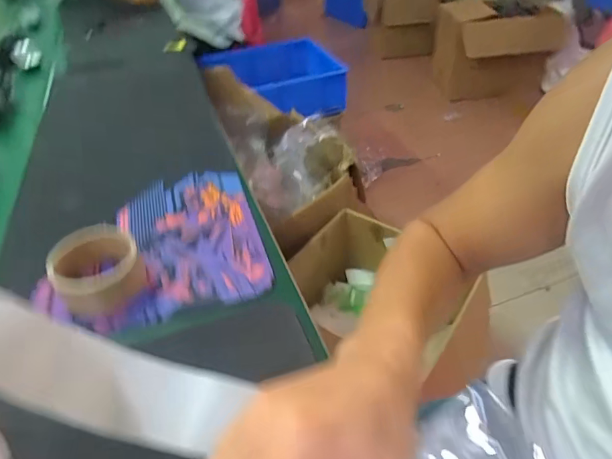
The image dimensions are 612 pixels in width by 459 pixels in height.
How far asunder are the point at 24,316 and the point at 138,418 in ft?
0.26

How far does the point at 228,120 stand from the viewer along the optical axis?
1.10 meters

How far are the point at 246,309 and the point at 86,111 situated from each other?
879 millimetres

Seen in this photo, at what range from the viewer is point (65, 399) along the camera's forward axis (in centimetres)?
21.8

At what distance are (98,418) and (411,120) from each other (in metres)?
2.12

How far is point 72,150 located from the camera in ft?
3.72

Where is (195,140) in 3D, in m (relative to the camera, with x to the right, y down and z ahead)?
(-0.321, -0.257, 1.270)

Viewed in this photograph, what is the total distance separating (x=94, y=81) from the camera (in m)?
1.03

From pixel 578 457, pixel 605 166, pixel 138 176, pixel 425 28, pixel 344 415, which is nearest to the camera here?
pixel 344 415

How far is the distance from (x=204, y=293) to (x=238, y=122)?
0.74 meters

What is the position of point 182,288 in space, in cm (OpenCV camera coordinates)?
(-13.1, 6.2, 46.6)

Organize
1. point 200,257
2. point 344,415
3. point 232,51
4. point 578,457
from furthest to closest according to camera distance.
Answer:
point 232,51 → point 200,257 → point 578,457 → point 344,415

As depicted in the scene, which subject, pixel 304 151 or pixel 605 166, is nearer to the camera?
pixel 605 166

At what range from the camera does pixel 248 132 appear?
43.96 inches

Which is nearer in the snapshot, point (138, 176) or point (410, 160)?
point (138, 176)

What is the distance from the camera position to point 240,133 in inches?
43.12

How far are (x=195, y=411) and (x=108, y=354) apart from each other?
0.192ft

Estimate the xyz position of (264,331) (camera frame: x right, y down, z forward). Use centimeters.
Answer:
(-4.1, 10.1, 43.5)

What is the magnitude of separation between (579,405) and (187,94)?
112.2cm

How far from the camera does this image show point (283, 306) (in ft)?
1.49

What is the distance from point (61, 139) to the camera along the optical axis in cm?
110.0

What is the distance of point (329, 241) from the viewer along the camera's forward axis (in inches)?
41.25
